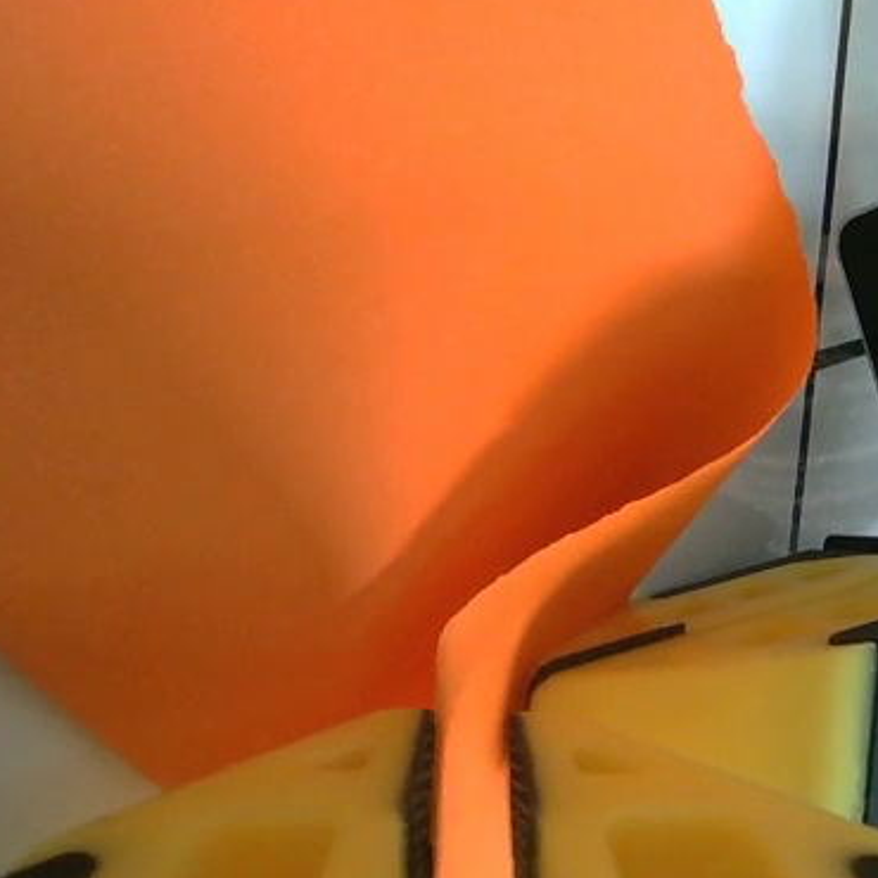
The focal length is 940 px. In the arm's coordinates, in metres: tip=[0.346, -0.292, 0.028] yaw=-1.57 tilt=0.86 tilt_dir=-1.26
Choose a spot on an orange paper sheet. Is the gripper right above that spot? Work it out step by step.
Orange paper sheet: pixel (240, 233)
Going straight down, the gripper lands at: (368, 697)
Gap right in the image ≈ -0.014 m
Gap up in the image ≈ 0.051 m
Image right, in the arm's axes = (cos(yaw), sin(yaw)) = (cos(-1.57), sin(-1.57)) = (0.001, -1.000)
Image up, in the arm's axes = (-sin(yaw), cos(yaw)) = (1.000, 0.001)
Move = gap right * image right + gap up * image up = -0.014 * (0.001, -1.000) + 0.051 * (1.000, 0.001) = (0.051, 0.014) m
Goal = tip + move = (0.346, -0.292) + (0.051, 0.014) = (0.397, -0.278) m
Distance to move = sqrt(0.051^2 + 0.014^2) = 0.053 m
Lined up (within 0.02 m)? 0.053 >= 0.02, so no
